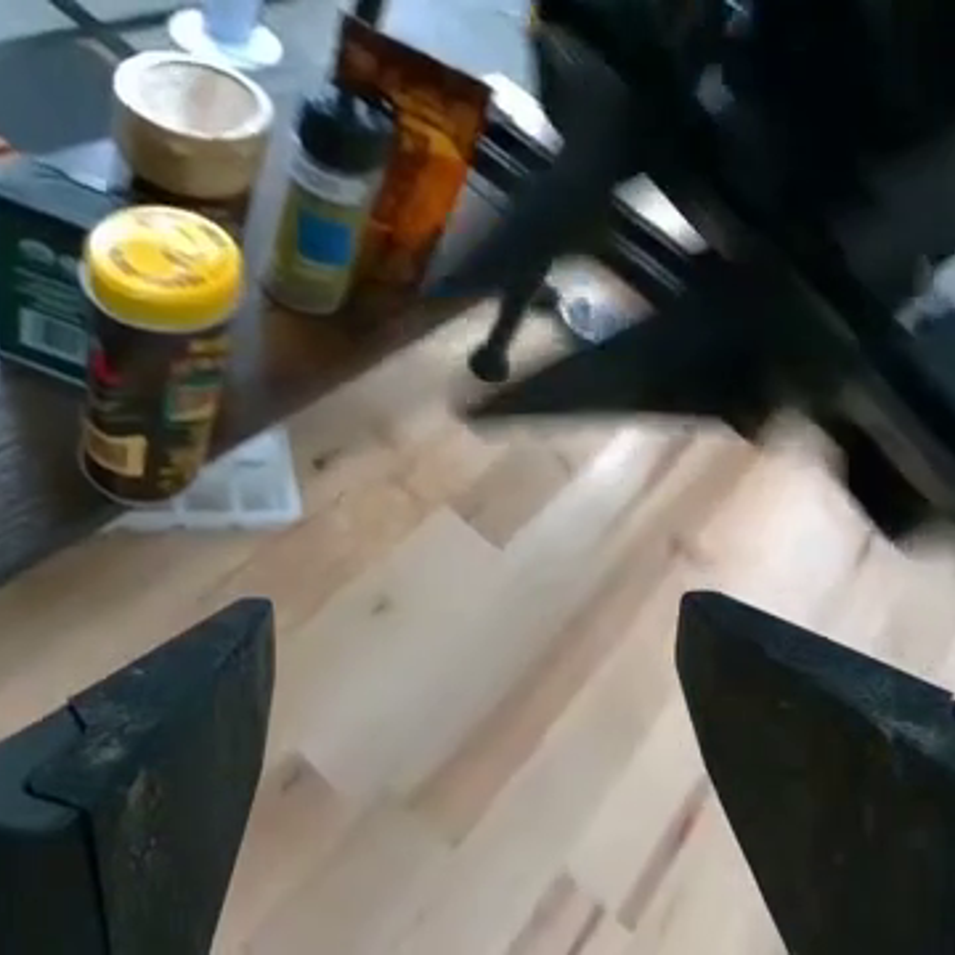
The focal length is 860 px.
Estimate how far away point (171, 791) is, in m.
0.073
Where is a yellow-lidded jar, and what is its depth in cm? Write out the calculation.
Location: (157, 346)
Opposite edges: (88, 355), (226, 355)
Apparent span = 226 - 88 = 138 px
True span ≈ 4.6 cm
Depth = focal length · true span / apparent span = 860 · 4.6 / 138 = 28.7 cm
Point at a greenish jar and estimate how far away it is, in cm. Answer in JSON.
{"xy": [324, 197], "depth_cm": 38.0}
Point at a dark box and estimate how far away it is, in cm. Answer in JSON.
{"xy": [38, 266], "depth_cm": 32.8}
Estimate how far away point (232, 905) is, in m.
0.368
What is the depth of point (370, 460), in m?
0.544
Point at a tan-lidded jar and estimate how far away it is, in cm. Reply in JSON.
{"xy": [192, 120], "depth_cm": 31.7}
